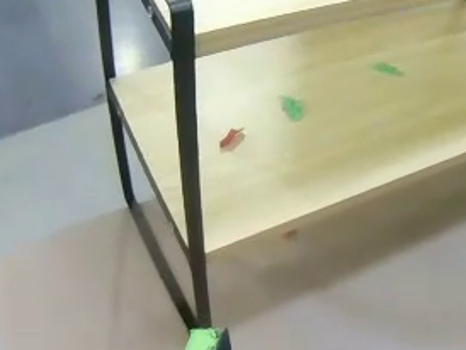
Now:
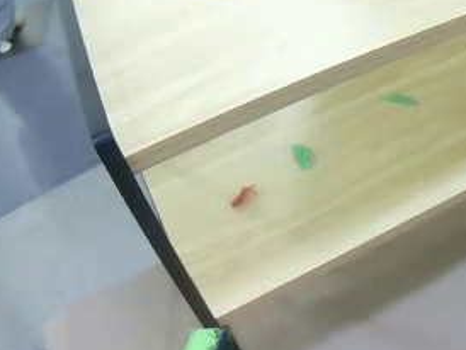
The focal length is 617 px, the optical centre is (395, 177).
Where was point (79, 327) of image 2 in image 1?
[13, 275]
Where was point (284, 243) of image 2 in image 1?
[275, 188]
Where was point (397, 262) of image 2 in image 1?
[354, 236]
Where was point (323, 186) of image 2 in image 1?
[314, 138]
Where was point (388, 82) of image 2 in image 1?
[373, 53]
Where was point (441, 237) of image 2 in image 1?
[397, 216]
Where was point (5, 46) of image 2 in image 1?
out of view
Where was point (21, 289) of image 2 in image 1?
out of view
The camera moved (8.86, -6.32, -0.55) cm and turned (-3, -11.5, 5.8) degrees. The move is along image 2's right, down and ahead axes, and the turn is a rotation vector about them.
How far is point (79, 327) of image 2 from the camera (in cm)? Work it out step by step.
In image 1: (13, 275)
Lens distortion: too large to triangulate
Depth by eye: about 59.5 cm
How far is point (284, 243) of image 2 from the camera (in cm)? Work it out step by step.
In image 1: (275, 188)
Lens distortion: small
Without the rotation = (275, 188) rotated by (3, 11.5, -5.8) degrees = (400, 161)
Shift in x = 400 - 284 = 116 px
Pixels from centre = 400 - 395 = 5 px
Depth = (focal length * move right - pixels from centre * move ahead) / shift = (617 * 8.86 - 5 * (-0.55)) / 116 = (5466.62 - (-2.75)) / 116 = 5469.37 / 116 = 47.1 cm
